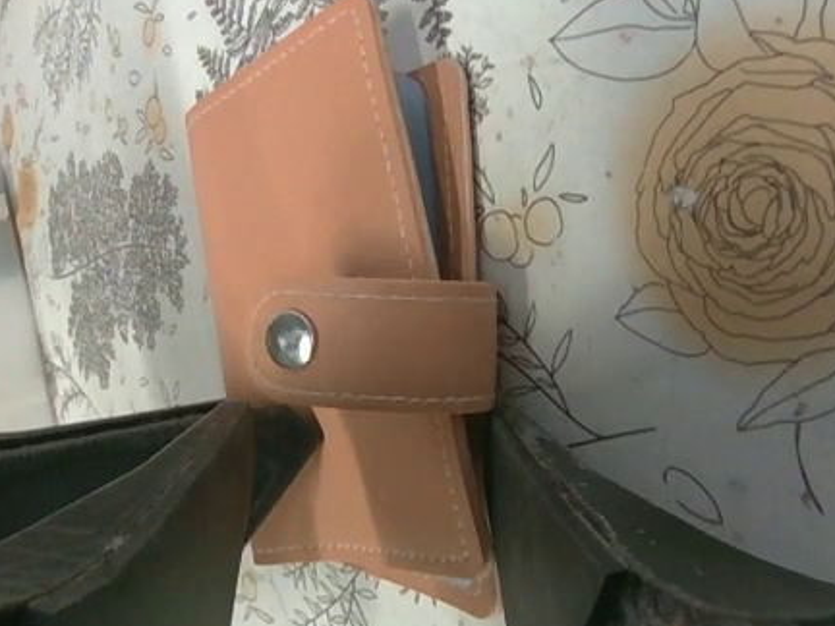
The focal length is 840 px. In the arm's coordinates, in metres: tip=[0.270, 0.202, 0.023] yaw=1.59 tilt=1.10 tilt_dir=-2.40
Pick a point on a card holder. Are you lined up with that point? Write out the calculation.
Card holder: pixel (356, 333)
Spot straight below the gripper: (402, 420)
Offset right in the picture ~ 0.001 m
Offset up in the picture ~ 0.018 m
Picture right, in the arm's axes = (cos(yaw), sin(yaw)) = (cos(1.59), sin(1.59)) = (-0.019, 1.000)
Picture up, in the arm's axes = (-sin(yaw), cos(yaw)) = (-1.000, -0.019)
Move = offset right * picture right + offset up * picture up = 0.001 * (-0.019, 1.000) + 0.018 * (-1.000, -0.019) = (-0.018, 0.001) m
New position = tip + move = (0.270, 0.202) + (-0.018, 0.001) = (0.252, 0.203) m
Length of the move = sqrt((-0.018)**2 + 0.001**2) = 0.018 m
Lined up (within 0.02 m)? 0.018 < 0.02, so yes
